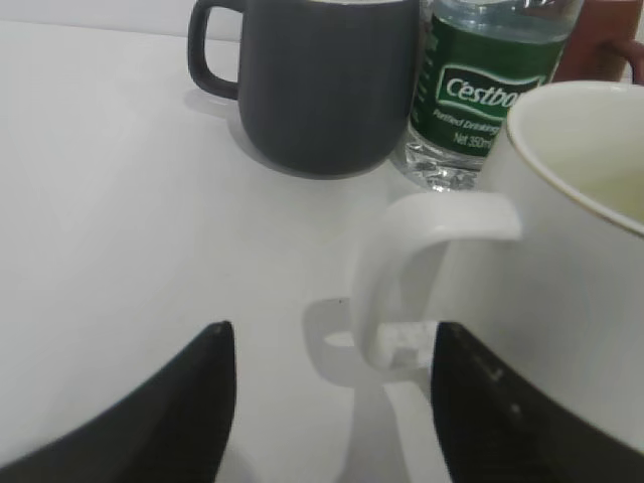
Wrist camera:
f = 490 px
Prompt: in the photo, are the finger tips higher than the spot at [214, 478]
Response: yes

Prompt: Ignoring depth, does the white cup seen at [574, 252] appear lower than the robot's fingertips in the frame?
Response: no

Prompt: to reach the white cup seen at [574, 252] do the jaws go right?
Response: yes

